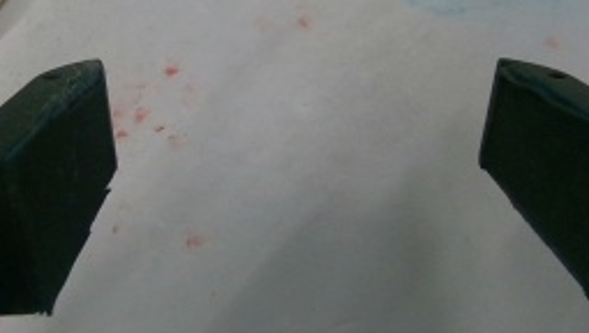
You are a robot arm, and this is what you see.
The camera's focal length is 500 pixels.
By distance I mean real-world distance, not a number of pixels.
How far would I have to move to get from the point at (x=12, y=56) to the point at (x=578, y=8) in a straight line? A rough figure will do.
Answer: 19 cm
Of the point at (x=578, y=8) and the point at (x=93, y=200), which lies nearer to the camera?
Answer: the point at (x=93, y=200)
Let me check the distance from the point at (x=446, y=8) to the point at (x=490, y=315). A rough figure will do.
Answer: 9 cm
